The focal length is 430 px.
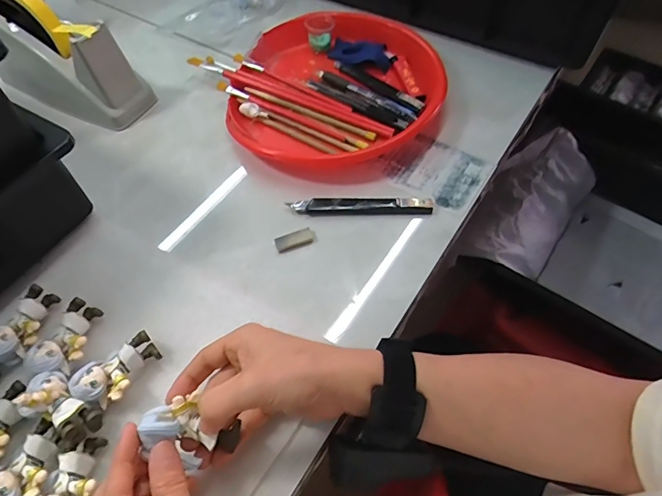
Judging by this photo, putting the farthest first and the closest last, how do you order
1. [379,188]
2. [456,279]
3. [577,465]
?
[456,279], [379,188], [577,465]

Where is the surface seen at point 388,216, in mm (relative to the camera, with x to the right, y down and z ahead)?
(54, -30, 407)

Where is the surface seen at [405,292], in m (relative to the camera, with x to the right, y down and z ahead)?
(0.063, 0.038, 0.364)

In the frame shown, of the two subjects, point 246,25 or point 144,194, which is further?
point 246,25

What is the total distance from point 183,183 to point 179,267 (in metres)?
0.107

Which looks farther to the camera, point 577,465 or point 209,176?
point 209,176

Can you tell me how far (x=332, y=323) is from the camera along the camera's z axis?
363mm

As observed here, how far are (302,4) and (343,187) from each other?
13.60 inches

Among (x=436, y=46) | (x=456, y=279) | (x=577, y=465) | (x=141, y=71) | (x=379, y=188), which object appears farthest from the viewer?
(x=456, y=279)

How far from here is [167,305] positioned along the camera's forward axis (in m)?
0.370

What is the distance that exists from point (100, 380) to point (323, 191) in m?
0.248

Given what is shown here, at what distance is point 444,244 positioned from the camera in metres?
0.395

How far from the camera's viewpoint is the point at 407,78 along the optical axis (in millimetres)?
504

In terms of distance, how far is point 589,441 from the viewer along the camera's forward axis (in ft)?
0.867

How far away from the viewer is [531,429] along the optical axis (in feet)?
0.887

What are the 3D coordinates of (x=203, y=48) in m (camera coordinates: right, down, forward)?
(-0.170, -0.266, 0.571)

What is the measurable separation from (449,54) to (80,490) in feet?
1.730

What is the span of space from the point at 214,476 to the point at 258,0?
598mm

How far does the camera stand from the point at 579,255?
26.62 inches

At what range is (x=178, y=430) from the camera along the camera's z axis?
0.269 meters

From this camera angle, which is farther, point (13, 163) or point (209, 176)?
point (209, 176)

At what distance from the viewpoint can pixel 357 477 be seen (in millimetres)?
298

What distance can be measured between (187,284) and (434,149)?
283 millimetres
